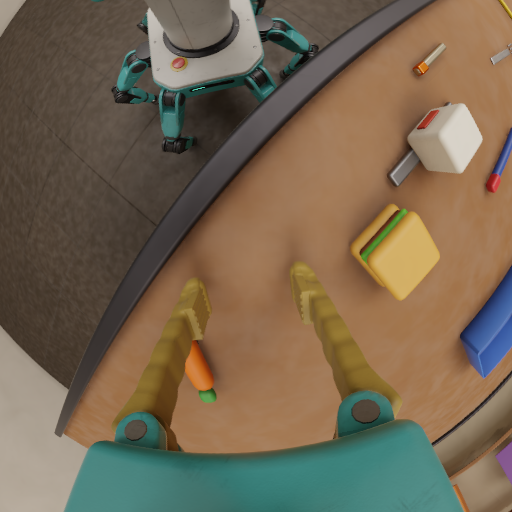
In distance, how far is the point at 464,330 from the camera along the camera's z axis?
0.24 meters

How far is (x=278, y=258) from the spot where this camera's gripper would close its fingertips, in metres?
0.04

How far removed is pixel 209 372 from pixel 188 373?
0.075 ft

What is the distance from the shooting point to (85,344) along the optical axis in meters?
1.24

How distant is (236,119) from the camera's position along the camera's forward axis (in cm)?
85.4

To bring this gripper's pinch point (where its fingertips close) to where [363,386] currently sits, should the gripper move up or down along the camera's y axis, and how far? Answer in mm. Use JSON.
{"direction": "down", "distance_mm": 20}

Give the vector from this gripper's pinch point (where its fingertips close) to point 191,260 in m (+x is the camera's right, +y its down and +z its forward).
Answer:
(-0.048, -0.022, 0.014)

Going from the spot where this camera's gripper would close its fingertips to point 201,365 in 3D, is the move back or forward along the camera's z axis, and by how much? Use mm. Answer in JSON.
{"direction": "forward", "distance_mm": 31}

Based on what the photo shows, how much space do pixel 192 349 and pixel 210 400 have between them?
0.238 feet

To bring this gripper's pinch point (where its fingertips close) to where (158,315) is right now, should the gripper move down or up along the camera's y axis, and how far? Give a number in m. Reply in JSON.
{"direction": "down", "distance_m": 0.031}

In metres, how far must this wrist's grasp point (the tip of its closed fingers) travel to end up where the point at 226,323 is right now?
0.06

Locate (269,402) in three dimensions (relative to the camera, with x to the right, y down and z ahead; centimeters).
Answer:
(1.7, 18.7, 25.8)

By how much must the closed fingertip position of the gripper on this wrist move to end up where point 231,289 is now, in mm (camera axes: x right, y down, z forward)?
(-16, 3, 24)

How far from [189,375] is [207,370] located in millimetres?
19

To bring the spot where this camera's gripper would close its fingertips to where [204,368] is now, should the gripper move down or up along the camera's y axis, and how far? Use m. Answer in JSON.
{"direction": "down", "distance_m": 0.085}

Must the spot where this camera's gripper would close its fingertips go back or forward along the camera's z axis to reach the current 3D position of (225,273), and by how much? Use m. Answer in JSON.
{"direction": "forward", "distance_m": 0.019}

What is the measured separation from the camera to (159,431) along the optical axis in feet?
0.19

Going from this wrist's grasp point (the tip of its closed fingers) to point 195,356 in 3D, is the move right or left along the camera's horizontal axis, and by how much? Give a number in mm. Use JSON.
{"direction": "left", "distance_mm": 52}

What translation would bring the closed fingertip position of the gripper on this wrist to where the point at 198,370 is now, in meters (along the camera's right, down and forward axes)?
(-0.051, 0.085, 0.029)

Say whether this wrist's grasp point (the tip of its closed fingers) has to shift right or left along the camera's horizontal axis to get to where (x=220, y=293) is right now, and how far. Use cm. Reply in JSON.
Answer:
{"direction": "left", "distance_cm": 2.6}
